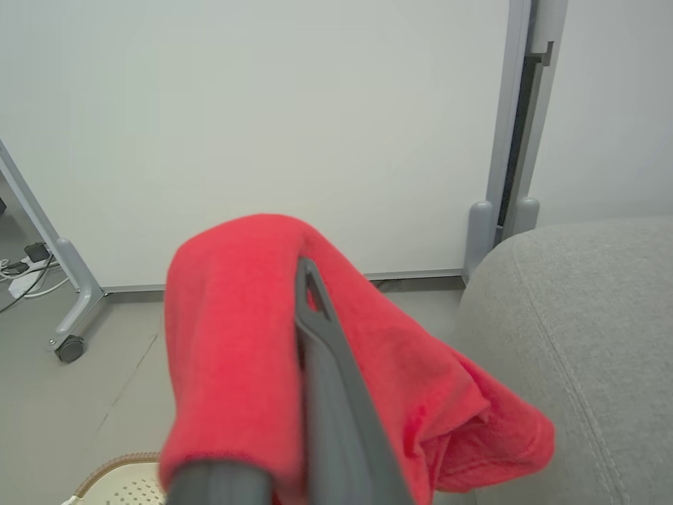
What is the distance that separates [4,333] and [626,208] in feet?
4.980

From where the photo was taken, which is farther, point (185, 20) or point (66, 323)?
point (66, 323)

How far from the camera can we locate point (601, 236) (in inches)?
14.98

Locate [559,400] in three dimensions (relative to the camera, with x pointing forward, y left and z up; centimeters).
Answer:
(26.8, -16.4, -10.9)

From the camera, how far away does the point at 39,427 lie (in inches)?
24.00

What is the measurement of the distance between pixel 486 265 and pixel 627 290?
148 mm

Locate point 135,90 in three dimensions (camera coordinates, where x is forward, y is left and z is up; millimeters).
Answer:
(558, 354, 287)

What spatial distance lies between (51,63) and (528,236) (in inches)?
31.29

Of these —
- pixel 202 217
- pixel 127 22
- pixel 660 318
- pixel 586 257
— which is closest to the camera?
pixel 660 318

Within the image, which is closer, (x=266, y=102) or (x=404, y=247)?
(x=266, y=102)

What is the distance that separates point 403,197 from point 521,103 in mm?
238

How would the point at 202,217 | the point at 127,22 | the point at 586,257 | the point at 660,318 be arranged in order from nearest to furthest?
the point at 660,318
the point at 586,257
the point at 127,22
the point at 202,217

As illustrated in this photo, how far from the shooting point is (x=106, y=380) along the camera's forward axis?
0.694 meters

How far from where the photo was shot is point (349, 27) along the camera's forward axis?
50.9cm

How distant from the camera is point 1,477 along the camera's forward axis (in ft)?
1.737

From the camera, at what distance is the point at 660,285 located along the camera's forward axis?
0.306 m

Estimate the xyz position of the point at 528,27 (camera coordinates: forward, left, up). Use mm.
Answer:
(518, -280, 329)

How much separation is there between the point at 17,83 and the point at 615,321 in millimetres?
925

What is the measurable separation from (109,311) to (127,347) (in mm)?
180

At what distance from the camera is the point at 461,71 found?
1.793 feet

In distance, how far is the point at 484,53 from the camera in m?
0.531

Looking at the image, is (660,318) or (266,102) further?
(266,102)

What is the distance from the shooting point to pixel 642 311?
0.289 m
